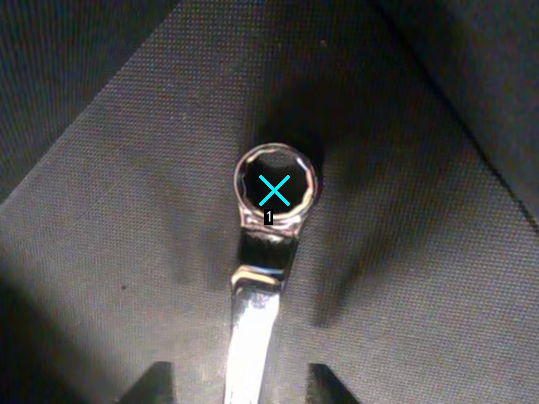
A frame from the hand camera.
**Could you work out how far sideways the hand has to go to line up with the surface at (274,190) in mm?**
8 millimetres right

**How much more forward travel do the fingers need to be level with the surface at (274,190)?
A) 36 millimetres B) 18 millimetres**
B)

